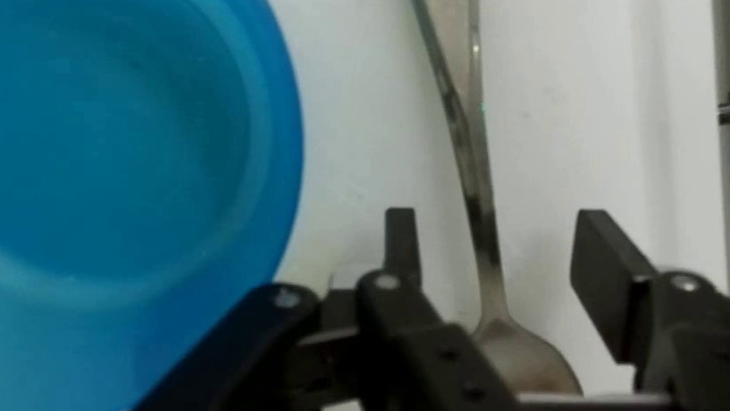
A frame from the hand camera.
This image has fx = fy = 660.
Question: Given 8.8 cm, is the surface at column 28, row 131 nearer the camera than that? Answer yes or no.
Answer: no

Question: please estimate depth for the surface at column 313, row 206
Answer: 17.8 cm

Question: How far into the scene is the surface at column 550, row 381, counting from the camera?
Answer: 17.4 cm

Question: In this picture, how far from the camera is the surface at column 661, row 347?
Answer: 10.8 cm

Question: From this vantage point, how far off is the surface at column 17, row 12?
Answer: 16.3 cm

